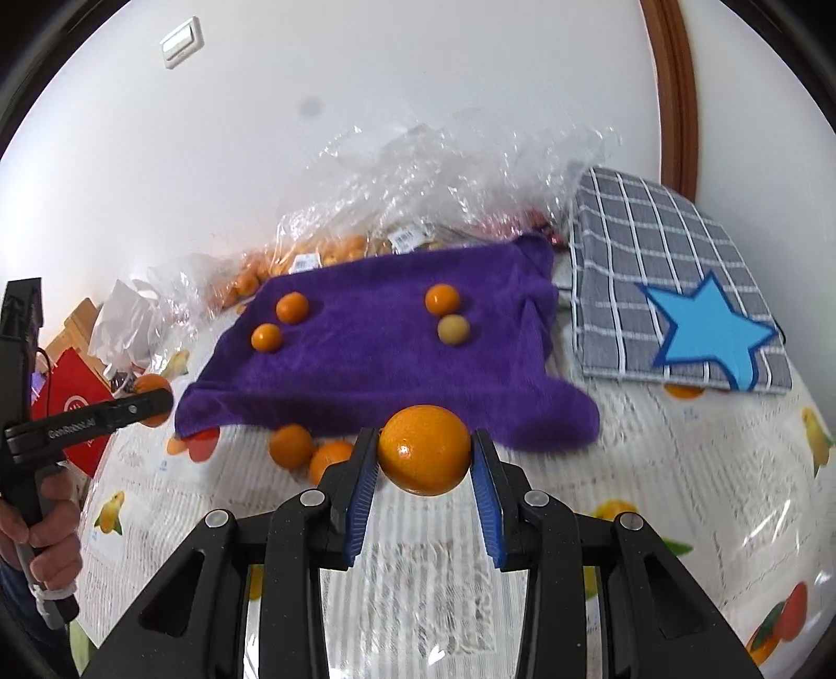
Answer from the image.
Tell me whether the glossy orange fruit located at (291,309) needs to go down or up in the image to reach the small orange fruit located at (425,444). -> down
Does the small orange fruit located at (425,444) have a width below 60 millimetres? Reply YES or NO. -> YES
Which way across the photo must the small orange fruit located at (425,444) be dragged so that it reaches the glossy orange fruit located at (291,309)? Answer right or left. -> left
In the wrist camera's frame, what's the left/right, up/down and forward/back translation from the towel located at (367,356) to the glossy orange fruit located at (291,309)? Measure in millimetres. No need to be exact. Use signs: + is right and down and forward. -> -102, -55, +56
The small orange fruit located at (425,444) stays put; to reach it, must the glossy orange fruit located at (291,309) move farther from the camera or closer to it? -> closer
